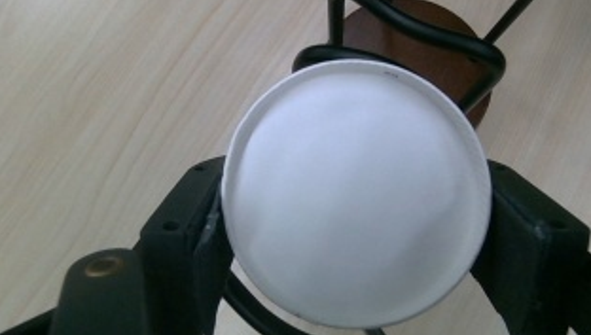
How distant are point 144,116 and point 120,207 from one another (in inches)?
2.35

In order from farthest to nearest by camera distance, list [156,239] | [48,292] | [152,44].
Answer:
[152,44]
[48,292]
[156,239]

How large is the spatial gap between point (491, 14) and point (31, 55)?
1.027ft

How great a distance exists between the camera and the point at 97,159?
26.3 centimetres

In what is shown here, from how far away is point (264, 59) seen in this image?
272mm

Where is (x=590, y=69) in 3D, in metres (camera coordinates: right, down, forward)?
(0.193, -0.065, 0.260)

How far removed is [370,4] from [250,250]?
0.098 metres

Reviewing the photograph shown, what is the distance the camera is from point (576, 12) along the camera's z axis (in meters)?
0.268

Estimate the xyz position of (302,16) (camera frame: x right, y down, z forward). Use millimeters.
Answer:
(5, -103, 277)

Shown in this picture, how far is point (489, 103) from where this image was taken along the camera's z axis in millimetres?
250

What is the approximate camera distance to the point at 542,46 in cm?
26.5

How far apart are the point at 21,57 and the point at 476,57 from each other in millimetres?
288

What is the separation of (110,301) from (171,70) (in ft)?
0.775

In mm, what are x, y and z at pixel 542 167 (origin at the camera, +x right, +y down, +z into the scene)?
(153, 0, 249)

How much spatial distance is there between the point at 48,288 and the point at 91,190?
0.062m

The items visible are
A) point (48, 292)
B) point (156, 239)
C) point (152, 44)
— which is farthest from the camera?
point (152, 44)

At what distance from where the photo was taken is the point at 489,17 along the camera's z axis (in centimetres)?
27.1

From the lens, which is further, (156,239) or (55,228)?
(55,228)

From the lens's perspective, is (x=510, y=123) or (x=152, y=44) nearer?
(x=510, y=123)

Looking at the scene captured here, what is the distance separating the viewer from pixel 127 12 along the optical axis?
0.283 meters

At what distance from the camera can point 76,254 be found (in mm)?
252

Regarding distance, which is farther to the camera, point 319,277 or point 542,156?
point 542,156

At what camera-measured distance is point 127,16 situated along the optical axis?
283mm
